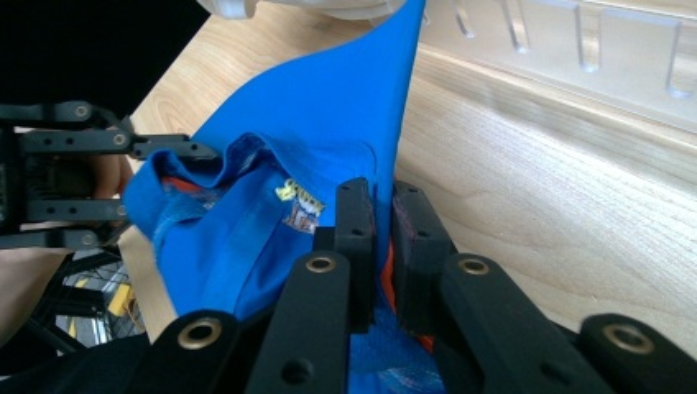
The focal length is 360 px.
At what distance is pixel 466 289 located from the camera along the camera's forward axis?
0.065 meters

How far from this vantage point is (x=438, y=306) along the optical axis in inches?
2.88

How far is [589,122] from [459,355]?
190mm

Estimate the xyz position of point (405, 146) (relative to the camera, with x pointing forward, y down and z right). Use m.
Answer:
(0.254, -0.035, 0.041)

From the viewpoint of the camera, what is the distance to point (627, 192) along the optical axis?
0.580 ft

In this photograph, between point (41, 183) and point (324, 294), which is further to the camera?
point (41, 183)

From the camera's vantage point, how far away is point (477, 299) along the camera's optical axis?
0.062 m

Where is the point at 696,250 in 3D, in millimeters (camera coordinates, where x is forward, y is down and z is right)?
(157, 24, 154)

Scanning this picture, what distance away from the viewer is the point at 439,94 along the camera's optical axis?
255mm

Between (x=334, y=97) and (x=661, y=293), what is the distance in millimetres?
174

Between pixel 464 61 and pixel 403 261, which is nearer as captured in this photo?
pixel 403 261

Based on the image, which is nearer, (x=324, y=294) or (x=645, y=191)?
(x=324, y=294)

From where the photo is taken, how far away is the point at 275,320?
57mm

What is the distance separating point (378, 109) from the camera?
0.158 metres

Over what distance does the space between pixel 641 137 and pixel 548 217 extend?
0.061 m

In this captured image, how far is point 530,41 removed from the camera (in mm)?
197

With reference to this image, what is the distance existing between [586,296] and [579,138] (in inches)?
3.38

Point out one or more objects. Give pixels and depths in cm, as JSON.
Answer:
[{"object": "small embroidered logo", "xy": [300, 204], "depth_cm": 17.8}, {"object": "cap", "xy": [329, 123], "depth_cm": 18.1}]
